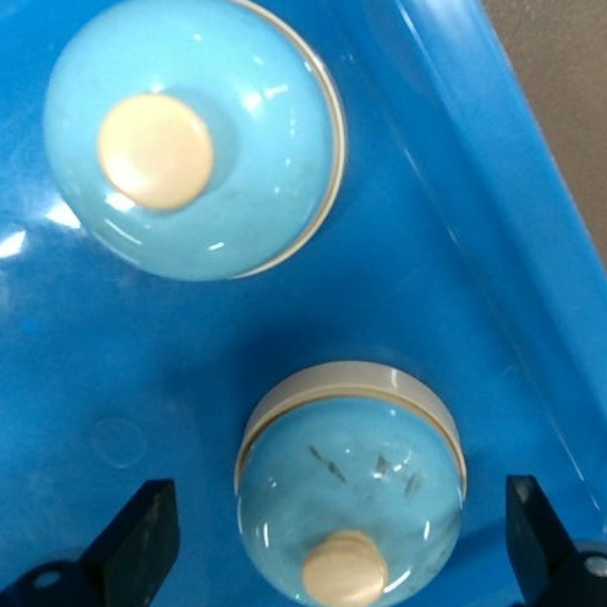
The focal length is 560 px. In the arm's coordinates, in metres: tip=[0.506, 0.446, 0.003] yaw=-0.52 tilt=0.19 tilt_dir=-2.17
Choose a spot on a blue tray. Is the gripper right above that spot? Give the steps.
Blue tray: pixel (77, 376)
Going straight down, the gripper lands at: (340, 487)
Gap right in the picture ≈ -0.072 m
Gap up in the picture ≈ 0.036 m
Picture right, in the arm's axes = (cos(yaw), sin(yaw)) = (cos(-0.52), sin(-0.52)) = (0.868, -0.497)
Picture up, in the arm's axes = (-sin(yaw), cos(yaw)) = (0.497, 0.868)
Move = gap right × picture right + gap up × picture up = -0.072 × (0.868, -0.497) + 0.036 × (0.497, 0.868) = (-0.045, 0.067) m
Goal = tip + move = (0.506, 0.446) + (-0.045, 0.067) = (0.461, 0.513) m
Length of the move = √((-0.045)² + 0.067²) = 0.081 m
Lined up (within 0.02 m)? 0.081 ≥ 0.02, so no
